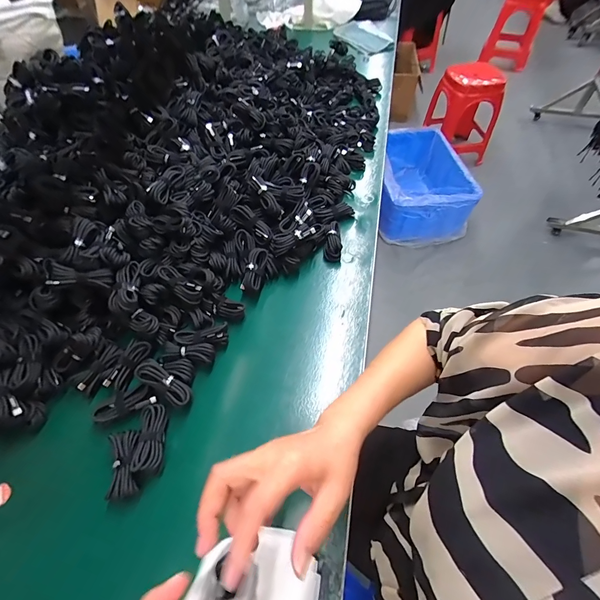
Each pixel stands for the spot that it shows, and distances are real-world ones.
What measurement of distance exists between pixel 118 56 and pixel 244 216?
452 mm

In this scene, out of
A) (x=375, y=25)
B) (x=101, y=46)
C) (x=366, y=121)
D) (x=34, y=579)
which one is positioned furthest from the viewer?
(x=375, y=25)

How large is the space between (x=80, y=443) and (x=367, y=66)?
4.323 ft

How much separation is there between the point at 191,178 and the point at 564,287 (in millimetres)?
2013

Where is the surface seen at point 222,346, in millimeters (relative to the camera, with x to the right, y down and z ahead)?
(-115, 70, 473)

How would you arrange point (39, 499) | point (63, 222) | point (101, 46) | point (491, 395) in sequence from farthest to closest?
point (101, 46) > point (63, 222) > point (39, 499) > point (491, 395)

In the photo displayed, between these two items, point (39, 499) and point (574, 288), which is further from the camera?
point (574, 288)

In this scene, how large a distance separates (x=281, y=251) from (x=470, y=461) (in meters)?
0.376

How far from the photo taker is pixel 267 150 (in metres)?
0.659

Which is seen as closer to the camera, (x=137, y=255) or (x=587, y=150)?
(x=137, y=255)

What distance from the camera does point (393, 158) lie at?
1.881 metres

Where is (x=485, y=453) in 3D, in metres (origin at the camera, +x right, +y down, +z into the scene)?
(0.148, 0.122, 0.253)

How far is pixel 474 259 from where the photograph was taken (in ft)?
5.495

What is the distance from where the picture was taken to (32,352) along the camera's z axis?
42.2cm

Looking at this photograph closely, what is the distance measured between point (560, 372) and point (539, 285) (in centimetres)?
184.4

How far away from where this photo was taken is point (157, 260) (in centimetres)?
51.5

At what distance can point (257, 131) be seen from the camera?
66.6 cm

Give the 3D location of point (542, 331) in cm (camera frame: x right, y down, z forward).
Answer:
(19.6, 2.5, 25.8)

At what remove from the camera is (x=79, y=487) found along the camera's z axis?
0.419 meters

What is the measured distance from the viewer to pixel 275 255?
526mm

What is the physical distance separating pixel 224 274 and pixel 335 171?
328mm

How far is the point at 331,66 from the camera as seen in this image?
91.6 cm
